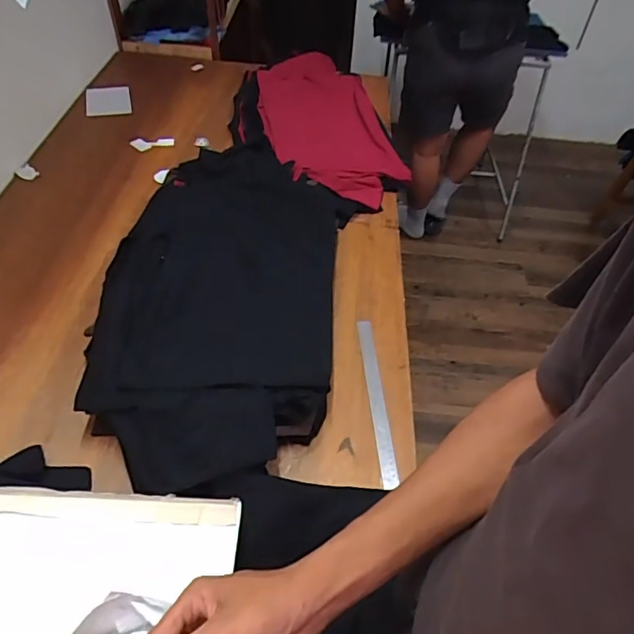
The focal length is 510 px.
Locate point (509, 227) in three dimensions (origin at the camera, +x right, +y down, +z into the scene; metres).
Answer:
(0.930, -0.435, 2.386)

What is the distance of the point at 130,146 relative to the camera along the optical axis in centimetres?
125.6

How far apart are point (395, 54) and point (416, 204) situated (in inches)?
23.37

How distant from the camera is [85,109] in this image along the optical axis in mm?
1347

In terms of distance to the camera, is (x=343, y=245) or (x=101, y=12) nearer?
(x=343, y=245)

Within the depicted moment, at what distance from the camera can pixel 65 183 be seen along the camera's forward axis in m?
1.108

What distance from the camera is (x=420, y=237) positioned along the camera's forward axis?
2307 millimetres

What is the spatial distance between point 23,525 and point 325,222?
2.465 ft

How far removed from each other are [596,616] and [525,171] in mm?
2752

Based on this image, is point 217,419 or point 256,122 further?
point 256,122

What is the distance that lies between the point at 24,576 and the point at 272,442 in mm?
310

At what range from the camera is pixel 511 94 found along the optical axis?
1980 mm

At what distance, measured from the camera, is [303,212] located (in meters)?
1.047

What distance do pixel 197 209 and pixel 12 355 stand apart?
0.402 meters

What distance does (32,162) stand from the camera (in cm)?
117.3

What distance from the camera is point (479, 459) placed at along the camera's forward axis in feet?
1.413

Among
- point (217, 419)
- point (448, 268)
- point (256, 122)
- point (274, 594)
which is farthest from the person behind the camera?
point (448, 268)

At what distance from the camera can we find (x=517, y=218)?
8.086 feet

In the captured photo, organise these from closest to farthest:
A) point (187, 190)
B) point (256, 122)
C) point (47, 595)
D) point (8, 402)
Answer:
1. point (47, 595)
2. point (8, 402)
3. point (187, 190)
4. point (256, 122)

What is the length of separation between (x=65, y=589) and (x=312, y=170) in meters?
0.869

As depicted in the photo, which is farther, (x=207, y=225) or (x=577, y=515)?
(x=207, y=225)

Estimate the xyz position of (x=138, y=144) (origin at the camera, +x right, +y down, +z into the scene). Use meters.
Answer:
(-0.446, -0.435, 1.264)

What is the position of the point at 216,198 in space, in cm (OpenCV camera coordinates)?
(-19.6, -23.4, 98.5)
